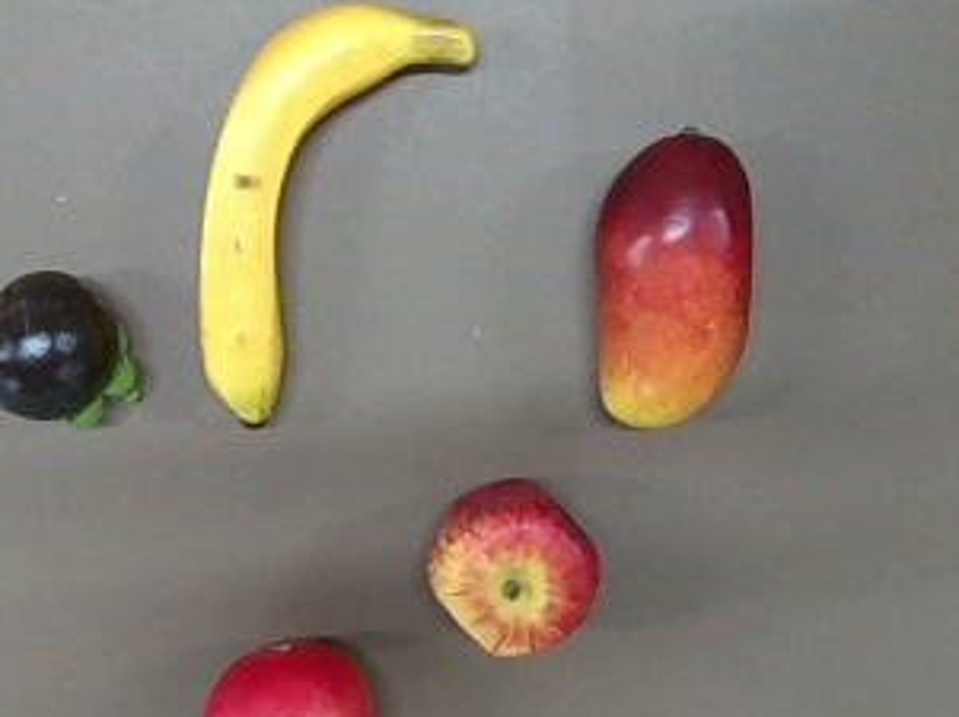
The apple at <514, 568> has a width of 2.6 in.
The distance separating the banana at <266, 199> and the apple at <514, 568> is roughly 7.1 in.
